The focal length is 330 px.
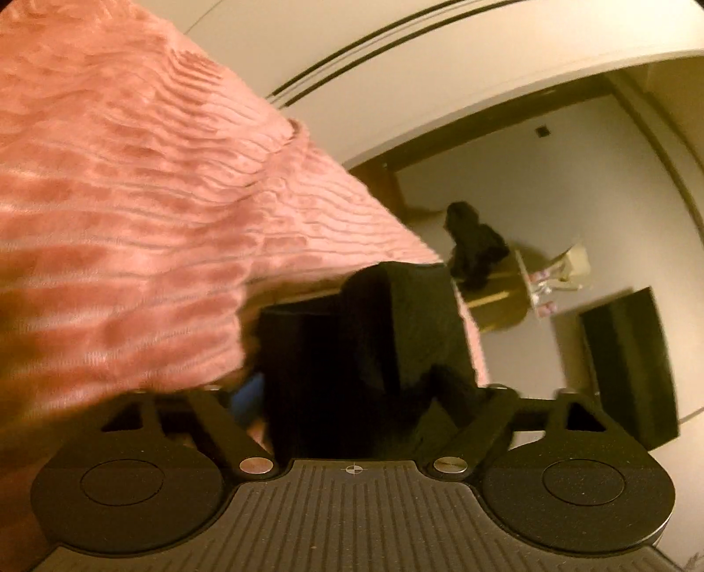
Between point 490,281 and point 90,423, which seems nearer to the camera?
point 90,423

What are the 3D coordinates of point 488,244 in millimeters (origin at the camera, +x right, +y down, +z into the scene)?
(793, -279, 1813)

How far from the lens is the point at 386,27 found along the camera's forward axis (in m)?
0.78

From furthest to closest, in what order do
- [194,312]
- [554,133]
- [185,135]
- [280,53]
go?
[554,133], [280,53], [185,135], [194,312]

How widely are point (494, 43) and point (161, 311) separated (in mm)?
1275

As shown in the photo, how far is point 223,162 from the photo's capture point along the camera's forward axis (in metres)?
0.16

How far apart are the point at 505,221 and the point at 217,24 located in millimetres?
1975

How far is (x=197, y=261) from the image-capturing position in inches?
5.00

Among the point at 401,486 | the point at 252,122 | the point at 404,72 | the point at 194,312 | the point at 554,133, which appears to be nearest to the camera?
the point at 401,486

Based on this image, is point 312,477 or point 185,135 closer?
point 312,477

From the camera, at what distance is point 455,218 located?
1.83 metres

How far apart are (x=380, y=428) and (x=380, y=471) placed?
2.64 inches

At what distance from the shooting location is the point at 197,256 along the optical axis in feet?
0.42

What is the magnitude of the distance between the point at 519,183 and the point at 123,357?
7.895 ft

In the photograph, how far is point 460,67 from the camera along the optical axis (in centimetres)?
94.3

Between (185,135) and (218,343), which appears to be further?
(185,135)

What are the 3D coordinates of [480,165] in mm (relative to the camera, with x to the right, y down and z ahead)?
(941, -933, 2180)

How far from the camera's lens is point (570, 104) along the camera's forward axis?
6.188 ft

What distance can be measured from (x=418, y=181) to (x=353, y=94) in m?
1.48

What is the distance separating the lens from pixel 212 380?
0.12 metres

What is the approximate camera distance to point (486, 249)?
180.5cm

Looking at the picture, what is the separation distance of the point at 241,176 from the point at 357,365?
12.4 centimetres

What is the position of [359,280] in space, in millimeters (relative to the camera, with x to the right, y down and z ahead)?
(3, -5, 140)
